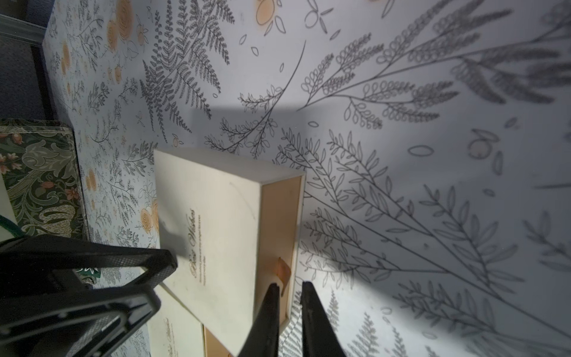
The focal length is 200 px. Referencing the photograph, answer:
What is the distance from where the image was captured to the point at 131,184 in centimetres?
26.4

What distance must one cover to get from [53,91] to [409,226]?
71.7cm

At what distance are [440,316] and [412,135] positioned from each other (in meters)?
0.069

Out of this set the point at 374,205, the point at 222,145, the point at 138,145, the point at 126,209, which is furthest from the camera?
the point at 126,209

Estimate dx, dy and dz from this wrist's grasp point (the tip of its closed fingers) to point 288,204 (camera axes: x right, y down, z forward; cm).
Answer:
(0.0, -3.9, 0.5)

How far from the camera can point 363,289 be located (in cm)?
9.7

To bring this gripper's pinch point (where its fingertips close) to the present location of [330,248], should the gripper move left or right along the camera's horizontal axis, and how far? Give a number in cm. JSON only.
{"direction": "right", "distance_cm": 2.1}

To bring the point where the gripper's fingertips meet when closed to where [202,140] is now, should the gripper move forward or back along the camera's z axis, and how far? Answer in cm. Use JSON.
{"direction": "forward", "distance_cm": 6.1}

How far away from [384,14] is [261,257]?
10.3 centimetres

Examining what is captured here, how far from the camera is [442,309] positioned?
80 mm

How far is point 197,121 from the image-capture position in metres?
0.156

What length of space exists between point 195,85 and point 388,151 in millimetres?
141

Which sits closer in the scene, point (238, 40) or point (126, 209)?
point (238, 40)

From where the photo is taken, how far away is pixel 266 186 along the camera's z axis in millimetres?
81

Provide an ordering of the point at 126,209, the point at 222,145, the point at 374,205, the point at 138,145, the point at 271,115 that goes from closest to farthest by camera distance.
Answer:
the point at 374,205
the point at 271,115
the point at 222,145
the point at 138,145
the point at 126,209

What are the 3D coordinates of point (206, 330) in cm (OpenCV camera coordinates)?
(-5.0, 8.6, 12.3)

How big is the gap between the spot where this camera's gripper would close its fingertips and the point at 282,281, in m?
0.010

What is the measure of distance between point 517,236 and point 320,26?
0.105 metres

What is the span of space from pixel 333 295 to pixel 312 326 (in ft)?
0.143

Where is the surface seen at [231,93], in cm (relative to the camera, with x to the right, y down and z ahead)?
(-3.6, -5.2, 13.0)

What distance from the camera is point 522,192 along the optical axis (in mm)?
63

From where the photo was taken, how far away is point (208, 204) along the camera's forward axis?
0.326 ft

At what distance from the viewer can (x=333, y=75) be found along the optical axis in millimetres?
91

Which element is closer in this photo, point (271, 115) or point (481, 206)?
point (481, 206)

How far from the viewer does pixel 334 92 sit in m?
0.092

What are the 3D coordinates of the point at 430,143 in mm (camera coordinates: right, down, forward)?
(53, -13, 74)
